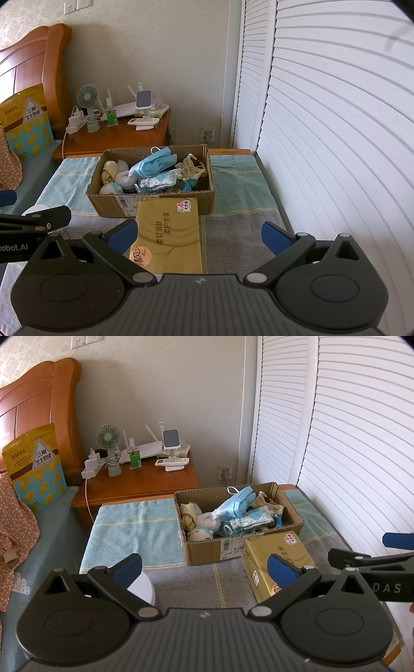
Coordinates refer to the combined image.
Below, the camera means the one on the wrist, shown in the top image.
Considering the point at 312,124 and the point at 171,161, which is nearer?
the point at 312,124

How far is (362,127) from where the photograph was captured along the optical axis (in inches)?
6.26

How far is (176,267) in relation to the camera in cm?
21.4

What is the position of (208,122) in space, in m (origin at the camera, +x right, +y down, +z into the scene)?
(0.040, -0.303, 1.031)

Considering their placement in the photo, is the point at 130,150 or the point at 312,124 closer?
the point at 312,124

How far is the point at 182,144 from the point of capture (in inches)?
43.62

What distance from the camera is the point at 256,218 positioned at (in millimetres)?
338

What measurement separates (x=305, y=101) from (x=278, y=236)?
0.272m

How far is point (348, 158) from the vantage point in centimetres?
18.9

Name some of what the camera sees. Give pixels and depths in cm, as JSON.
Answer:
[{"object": "yellow tissue pack", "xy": [169, 233], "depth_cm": 25.1}, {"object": "cardboard box", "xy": [109, 204], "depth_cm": 30.9}, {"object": "blue face mask", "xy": [155, 164], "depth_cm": 34.9}, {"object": "beige pouch", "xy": [190, 167], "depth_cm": 39.6}]

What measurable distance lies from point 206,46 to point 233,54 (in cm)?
13.4

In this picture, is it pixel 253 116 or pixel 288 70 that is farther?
pixel 253 116

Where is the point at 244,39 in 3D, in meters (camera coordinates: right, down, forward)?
(0.188, -0.594, 0.660)

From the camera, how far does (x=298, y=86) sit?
0.290 m

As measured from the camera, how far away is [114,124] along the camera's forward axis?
0.782 metres

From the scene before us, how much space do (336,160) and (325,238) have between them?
114 mm

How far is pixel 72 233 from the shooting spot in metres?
0.305

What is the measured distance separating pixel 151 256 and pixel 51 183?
0.398 metres
